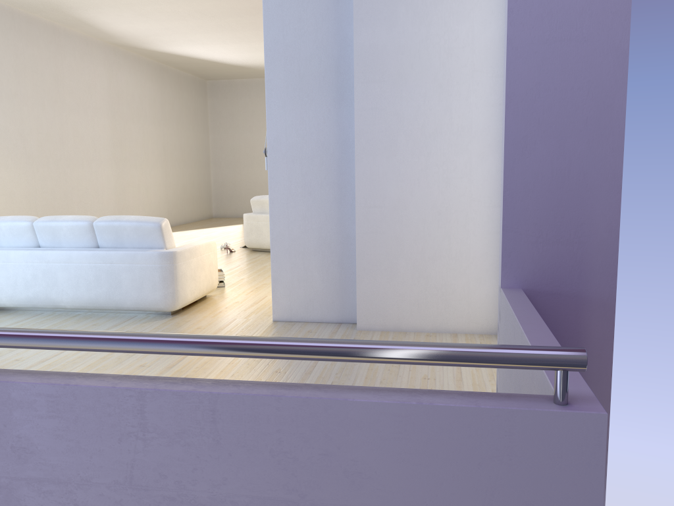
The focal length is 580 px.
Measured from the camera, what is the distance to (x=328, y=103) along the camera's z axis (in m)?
4.47

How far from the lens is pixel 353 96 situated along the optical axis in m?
4.43

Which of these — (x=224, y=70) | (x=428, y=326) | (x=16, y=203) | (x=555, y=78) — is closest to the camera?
(x=555, y=78)

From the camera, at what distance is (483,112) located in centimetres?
410

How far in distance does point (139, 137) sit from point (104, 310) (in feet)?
24.6

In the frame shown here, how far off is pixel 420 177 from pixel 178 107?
10.6 m

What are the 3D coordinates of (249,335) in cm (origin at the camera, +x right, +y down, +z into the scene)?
(-66, 62, 440)

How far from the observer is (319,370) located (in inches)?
142

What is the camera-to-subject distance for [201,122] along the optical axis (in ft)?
49.0

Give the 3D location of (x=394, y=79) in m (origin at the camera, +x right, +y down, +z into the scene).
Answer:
(0.41, -1.24, 4.17)

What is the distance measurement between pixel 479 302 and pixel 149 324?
8.61 feet

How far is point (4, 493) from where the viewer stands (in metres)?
1.32

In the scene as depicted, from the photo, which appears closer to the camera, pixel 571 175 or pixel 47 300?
pixel 571 175

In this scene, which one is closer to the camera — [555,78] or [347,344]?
[347,344]

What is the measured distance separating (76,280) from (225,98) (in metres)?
11.0

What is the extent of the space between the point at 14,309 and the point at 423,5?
4378mm

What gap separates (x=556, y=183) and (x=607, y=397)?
2.69 ft

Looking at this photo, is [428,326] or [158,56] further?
[158,56]

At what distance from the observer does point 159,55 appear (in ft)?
38.8

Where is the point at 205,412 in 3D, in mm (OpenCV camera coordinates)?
(-272, 329, 1202)

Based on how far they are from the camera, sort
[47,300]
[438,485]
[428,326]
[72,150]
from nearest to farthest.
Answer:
[438,485], [428,326], [47,300], [72,150]

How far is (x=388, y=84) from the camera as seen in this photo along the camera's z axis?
4.19m

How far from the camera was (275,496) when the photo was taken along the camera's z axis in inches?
47.3
